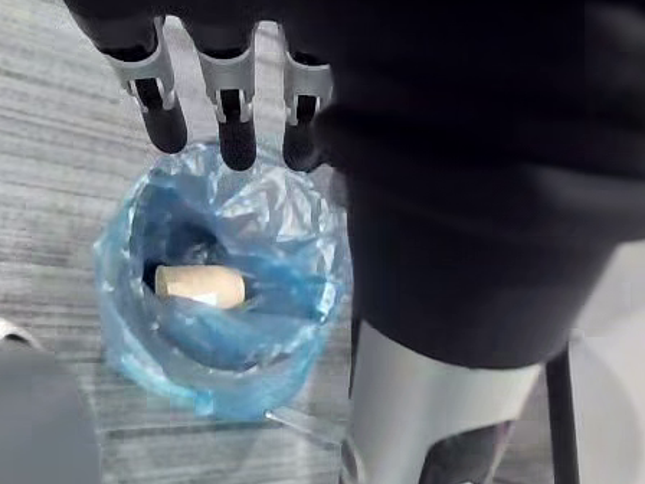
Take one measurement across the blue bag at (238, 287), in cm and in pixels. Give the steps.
Actual span ≈ 21.7 cm
Edges: (112, 219), (326, 335)
Span in pixels = √((326 − 112)² + (335 − 219)²) = 243 px
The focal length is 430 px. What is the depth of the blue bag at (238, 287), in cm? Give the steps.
Distance = focal length × actual span ÷ span in pixels = 430 × 21.7 ÷ 243 = 38.4 cm
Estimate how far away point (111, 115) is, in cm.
58.3
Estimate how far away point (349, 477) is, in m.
0.096
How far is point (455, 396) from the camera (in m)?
0.074
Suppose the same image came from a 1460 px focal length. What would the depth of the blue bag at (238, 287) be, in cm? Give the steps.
Distance = focal length × actual span ÷ span in pixels = 1460 × 21.7 ÷ 243 = 130.4 cm
